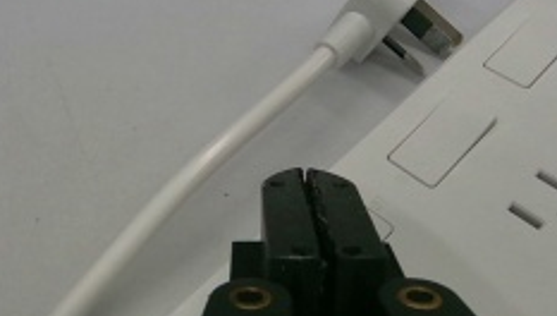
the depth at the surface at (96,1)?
210 mm
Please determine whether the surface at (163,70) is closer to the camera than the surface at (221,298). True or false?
false
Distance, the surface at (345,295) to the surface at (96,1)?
180 mm
